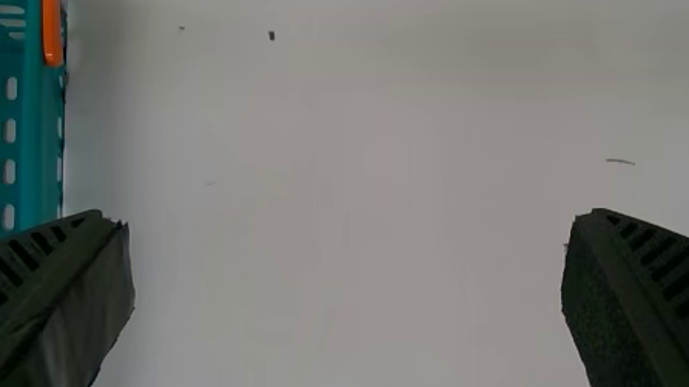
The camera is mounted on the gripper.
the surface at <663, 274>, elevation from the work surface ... 29.4 cm.
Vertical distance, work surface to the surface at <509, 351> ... 0.0 cm.
